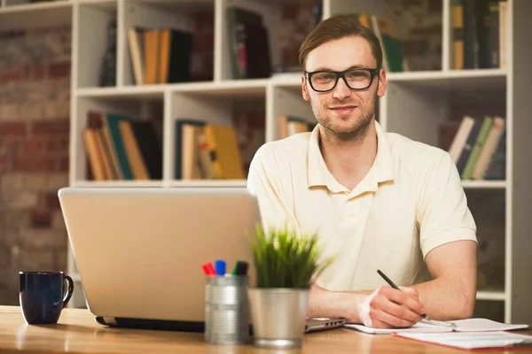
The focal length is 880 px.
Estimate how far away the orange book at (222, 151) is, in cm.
370.9
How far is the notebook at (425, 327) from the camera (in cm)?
176.3
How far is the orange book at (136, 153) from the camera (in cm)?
386.3
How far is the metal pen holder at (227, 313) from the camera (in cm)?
150.1
